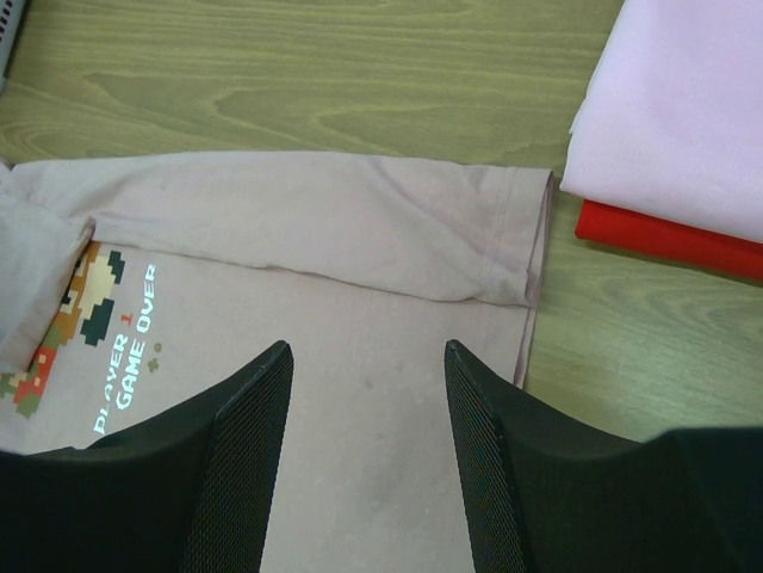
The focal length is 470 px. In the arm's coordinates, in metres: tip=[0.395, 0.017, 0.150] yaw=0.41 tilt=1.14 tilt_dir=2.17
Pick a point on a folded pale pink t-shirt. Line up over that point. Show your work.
Folded pale pink t-shirt: at (692, 108)
Where the gripper would land: (462, 371)
Error right in the image ~ 0.121 m
Error up in the image ~ 0.108 m
Image right, in the arm's axes = (cos(yaw), sin(yaw)) = (cos(0.41), sin(0.41)) = (0.917, 0.399)
Image up, in the arm's axes = (-sin(yaw), cos(yaw)) = (-0.399, 0.917)
Move = error right * image right + error up * image up = 0.121 * (0.917, 0.399) + 0.108 * (-0.399, 0.917) = (0.068, 0.147) m
Goal = tip + move = (0.395, 0.017) + (0.068, 0.147) = (0.463, 0.164) m
Distance to move = sqrt(0.068**2 + 0.147**2) = 0.162 m
Lined up to begin with (within 0.02 m)? 0.162 >= 0.02, so no
